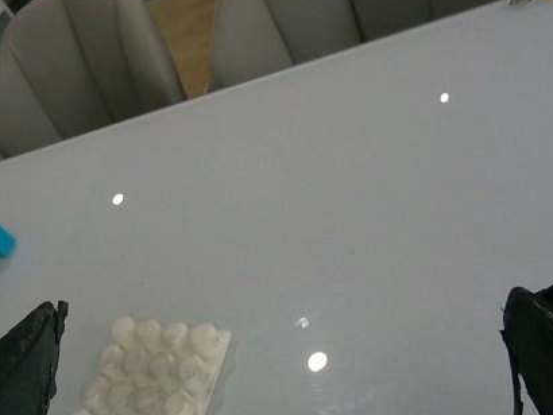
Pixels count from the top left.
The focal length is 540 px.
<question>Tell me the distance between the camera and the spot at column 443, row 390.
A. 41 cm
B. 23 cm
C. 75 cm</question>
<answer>A</answer>
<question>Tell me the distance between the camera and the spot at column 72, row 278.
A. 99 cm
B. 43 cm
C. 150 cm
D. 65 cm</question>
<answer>D</answer>
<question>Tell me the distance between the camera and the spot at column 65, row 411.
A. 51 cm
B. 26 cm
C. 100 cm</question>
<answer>A</answer>
